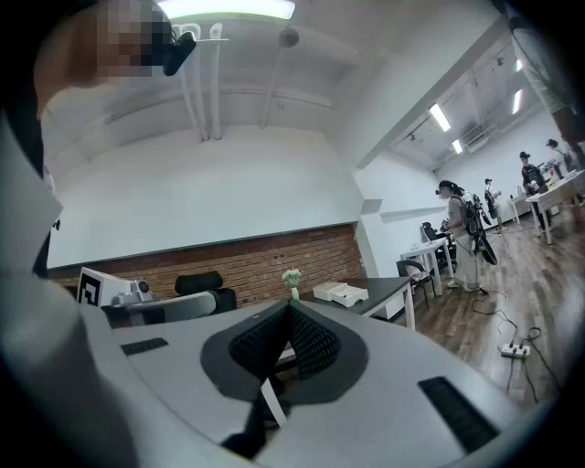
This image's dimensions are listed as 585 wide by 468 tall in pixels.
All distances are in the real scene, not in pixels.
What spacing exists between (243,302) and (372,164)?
3145 mm

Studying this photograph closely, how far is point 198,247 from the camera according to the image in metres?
1.229

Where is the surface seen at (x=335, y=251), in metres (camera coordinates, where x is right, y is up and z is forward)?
(0.538, -0.239, 1.672)

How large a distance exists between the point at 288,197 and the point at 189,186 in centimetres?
108.8

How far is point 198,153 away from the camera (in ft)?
4.466

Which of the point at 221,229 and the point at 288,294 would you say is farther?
the point at 288,294

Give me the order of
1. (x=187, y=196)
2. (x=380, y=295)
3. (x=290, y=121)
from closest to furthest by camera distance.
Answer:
(x=380, y=295)
(x=187, y=196)
(x=290, y=121)

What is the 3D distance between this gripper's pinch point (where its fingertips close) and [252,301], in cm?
134.5

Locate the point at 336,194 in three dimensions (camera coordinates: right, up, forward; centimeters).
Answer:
(60.5, 51.9, 177.5)

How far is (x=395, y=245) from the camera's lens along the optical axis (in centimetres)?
210.8

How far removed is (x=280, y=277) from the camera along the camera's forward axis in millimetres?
1392

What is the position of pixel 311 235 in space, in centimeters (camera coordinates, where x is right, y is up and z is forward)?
(23.2, -3.2, 164.0)

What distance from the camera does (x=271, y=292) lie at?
1320 millimetres

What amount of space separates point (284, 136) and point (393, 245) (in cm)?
253.8

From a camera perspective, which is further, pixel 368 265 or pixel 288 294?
pixel 368 265

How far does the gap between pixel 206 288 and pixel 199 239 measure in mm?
466

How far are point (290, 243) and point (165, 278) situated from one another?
1.351 m

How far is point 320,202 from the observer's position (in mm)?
1646

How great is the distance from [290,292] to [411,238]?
2753 mm

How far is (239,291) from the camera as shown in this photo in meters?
1.237

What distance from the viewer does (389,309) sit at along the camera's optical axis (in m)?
1.474

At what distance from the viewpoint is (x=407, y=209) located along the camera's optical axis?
2.284 m

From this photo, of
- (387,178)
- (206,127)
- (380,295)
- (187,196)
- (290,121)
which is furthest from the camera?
(387,178)

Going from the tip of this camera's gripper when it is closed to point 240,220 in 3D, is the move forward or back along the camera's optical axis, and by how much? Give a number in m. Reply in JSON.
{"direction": "forward", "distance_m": 1.189}

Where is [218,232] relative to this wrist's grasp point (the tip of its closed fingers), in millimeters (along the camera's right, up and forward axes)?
(-673, 54, 1094)

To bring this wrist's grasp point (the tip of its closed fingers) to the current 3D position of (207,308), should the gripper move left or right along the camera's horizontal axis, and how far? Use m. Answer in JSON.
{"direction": "left", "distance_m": 0.085}
